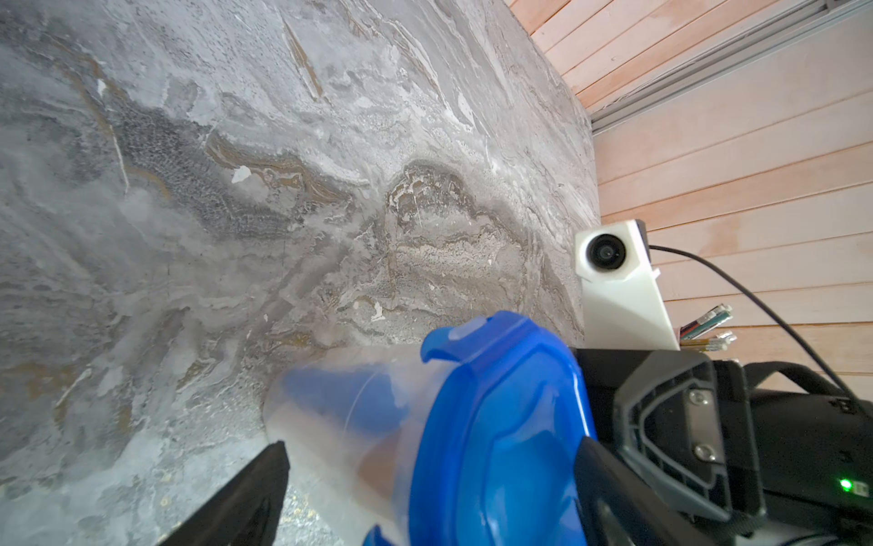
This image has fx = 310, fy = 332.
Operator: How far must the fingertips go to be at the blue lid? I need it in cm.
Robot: About 2.0 cm.
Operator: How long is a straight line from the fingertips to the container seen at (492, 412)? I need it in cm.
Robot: About 2.6 cm.
